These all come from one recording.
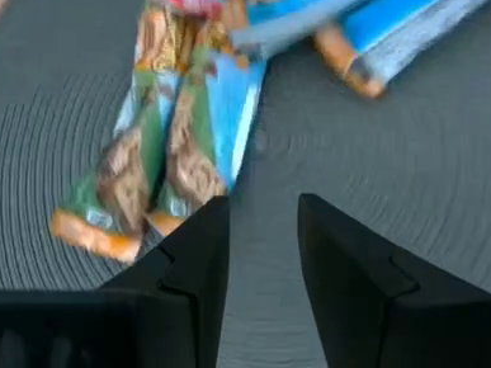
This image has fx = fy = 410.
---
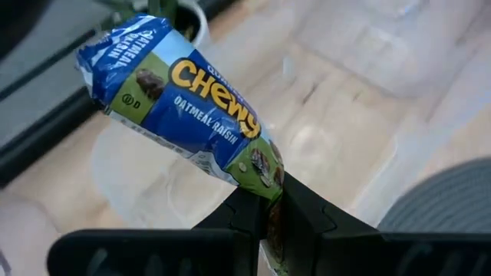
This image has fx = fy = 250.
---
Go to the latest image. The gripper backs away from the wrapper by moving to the right.
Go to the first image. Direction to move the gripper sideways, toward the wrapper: left.
